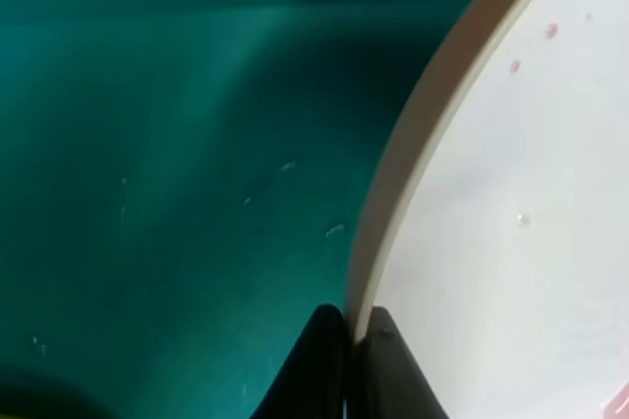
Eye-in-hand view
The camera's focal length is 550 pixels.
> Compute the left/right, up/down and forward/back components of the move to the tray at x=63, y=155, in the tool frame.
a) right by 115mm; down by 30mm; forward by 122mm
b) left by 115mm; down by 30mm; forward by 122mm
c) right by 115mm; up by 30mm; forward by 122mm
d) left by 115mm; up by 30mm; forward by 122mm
b
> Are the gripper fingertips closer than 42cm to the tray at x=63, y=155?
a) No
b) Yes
b
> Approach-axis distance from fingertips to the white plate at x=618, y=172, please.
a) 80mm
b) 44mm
b
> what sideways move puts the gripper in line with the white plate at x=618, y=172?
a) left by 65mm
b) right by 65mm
b
